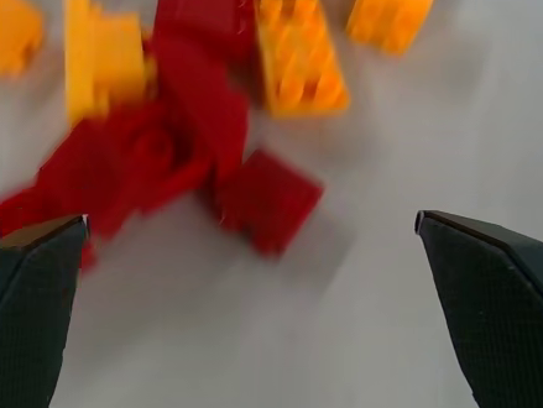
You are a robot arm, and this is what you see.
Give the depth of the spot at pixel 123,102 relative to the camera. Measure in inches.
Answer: From the lens, the spot at pixel 123,102 is about 6.7 inches away.
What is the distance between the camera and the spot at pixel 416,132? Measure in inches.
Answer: The spot at pixel 416,132 has a depth from the camera of 8.0 inches.
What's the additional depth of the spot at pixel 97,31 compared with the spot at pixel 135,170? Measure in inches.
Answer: The front-to-back separation from the spot at pixel 135,170 back to the spot at pixel 97,31 is 1.0 inches.
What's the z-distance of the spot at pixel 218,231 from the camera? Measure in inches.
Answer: The distance from the camera to the spot at pixel 218,231 is 6.9 inches.
